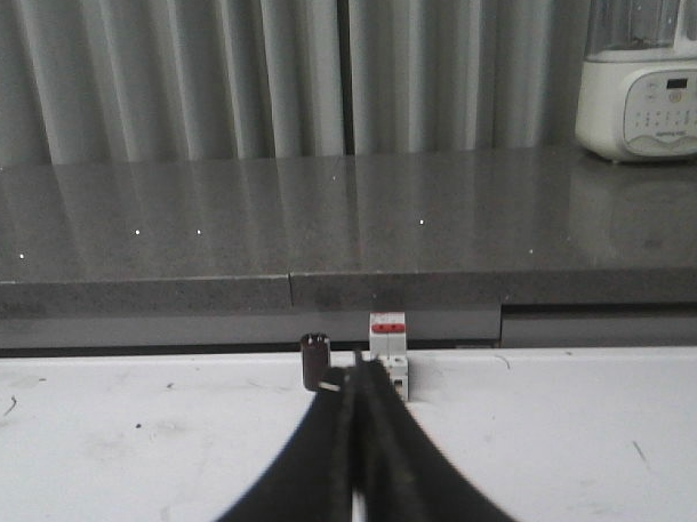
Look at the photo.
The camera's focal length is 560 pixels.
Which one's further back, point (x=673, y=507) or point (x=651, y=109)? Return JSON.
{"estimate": "point (x=651, y=109)"}
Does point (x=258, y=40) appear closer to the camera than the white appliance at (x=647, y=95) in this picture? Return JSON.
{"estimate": false}
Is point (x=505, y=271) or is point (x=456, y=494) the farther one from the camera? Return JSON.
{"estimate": "point (x=505, y=271)"}
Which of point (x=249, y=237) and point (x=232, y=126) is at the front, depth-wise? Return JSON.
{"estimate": "point (x=249, y=237)"}
